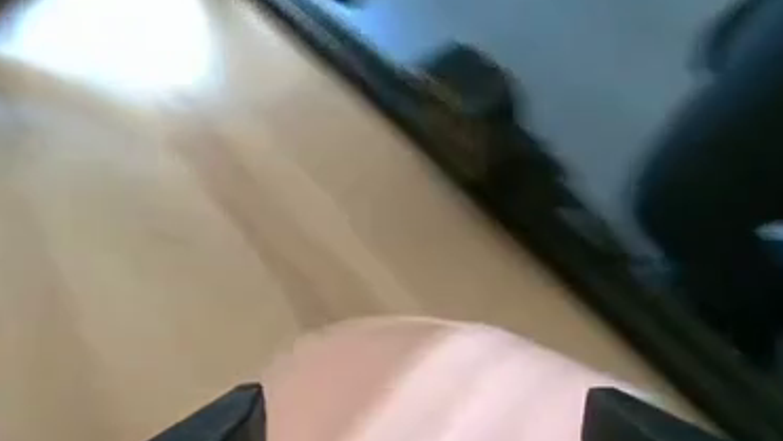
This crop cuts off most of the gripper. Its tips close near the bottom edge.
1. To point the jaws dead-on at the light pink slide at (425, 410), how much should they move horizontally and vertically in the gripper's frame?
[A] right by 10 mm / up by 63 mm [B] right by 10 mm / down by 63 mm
B
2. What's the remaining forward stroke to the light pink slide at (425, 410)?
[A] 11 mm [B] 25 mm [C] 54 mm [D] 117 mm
D
